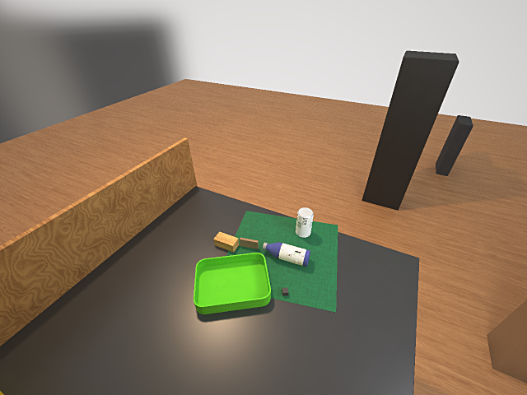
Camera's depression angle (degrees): 38
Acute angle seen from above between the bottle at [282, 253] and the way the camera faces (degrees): 69
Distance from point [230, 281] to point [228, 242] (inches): 6.6
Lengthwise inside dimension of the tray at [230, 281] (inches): 9.8
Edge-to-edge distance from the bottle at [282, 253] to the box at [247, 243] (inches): 1.1
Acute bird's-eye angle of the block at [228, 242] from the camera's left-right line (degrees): 25
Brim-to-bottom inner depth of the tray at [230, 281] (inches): 1.7
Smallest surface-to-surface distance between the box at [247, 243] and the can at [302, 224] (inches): 7.1
